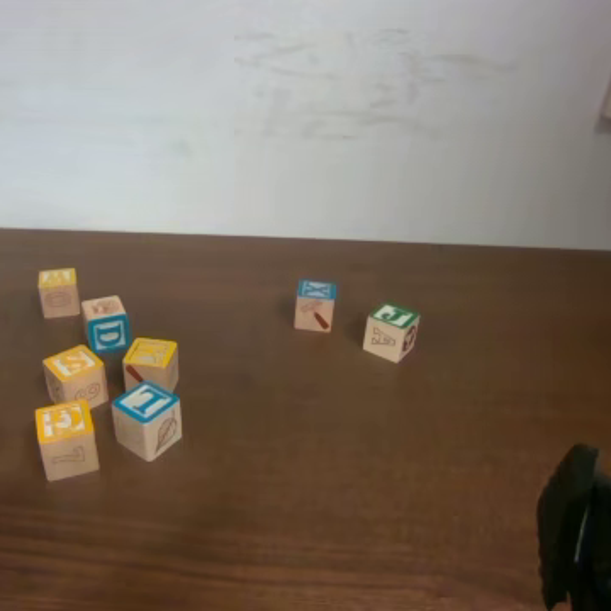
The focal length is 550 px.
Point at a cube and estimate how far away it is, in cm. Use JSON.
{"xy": [61, 421], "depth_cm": 31.3}
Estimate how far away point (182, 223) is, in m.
0.625
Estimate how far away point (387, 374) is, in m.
0.407
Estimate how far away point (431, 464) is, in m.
0.329
